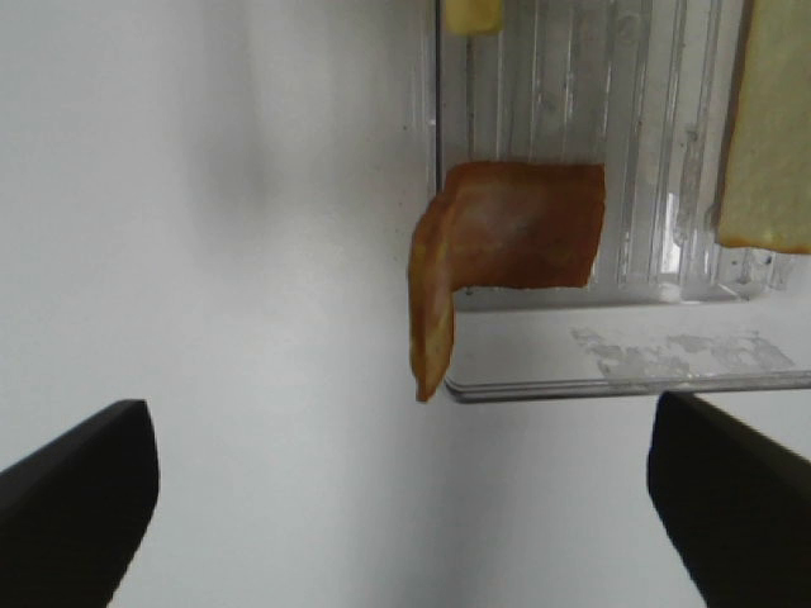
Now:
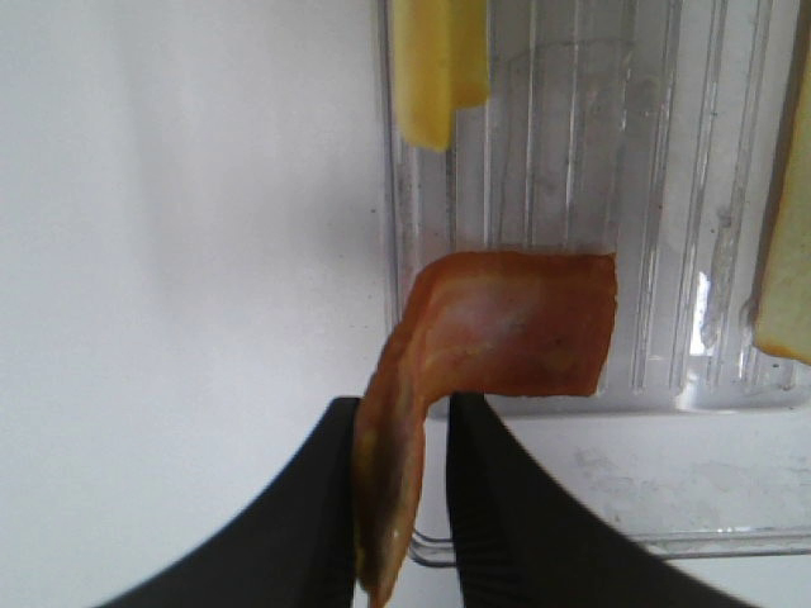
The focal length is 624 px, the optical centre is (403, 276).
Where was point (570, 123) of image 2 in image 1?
[568, 53]
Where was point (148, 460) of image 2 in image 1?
[208, 351]
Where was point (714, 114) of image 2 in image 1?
[682, 45]
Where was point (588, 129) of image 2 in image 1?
[582, 58]
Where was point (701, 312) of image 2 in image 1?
[673, 215]
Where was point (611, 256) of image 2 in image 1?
[601, 166]
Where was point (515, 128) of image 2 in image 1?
[522, 57]
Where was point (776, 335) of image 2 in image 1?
[733, 229]
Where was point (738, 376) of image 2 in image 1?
[704, 271]
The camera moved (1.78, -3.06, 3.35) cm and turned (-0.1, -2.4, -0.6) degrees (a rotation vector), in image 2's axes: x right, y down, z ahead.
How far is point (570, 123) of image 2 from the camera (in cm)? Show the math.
In image 1: (568, 53)
Lens distortion: small
With the camera's turn undone = (568, 53) rotated by (0.1, 2.4, 0.6) degrees = (599, 51)
Parallax in y = 51 - 123 = -72 px
Pixels from centre = 51 - 276 = -225 px
Depth = (focal length · move down - pixels from centre · move ahead) / parallax = (624 · (-3.06) - (-225) · 3.35) / (-72) = (-1909.44 - (-753.75)) / (-72) = -1155.69 / (-72) = 16.1 cm
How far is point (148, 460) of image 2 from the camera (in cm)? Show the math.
In image 1: (208, 351)
Lens distortion: small
With the camera's turn undone = (208, 351) rotated by (0.1, 2.4, 0.6) degrees = (236, 347)
Parallax in y = 347 - 460 = -113 px
Pixels from centre = 347 - 276 = 71 px
Depth = (focal length · move down - pixels from centre · move ahead) / parallax = (624 · (-3.06) - 71 · 3.35) / (-113) = (-1909.44 - 237.85) / (-113) = -2147.29 / (-113) = 19.0 cm
